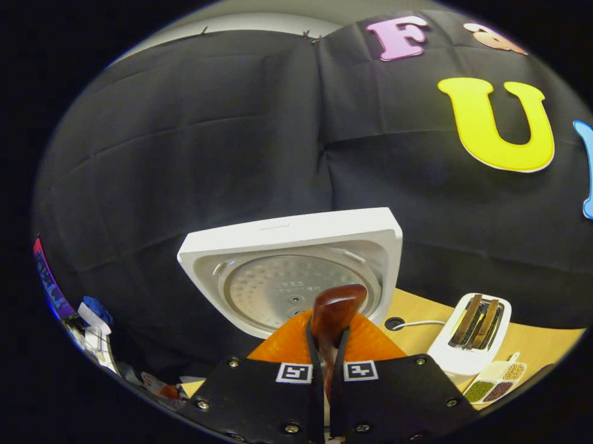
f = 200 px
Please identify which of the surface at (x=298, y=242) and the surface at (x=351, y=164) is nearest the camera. surface at (x=298, y=242)
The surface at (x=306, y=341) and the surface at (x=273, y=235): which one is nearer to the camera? surface at (x=306, y=341)
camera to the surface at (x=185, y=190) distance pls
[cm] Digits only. 69.0
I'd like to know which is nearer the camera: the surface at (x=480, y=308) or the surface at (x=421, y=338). surface at (x=480, y=308)
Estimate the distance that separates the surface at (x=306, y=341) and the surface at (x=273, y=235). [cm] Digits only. 11.1
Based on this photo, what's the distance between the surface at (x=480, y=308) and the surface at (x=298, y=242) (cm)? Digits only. 34.2
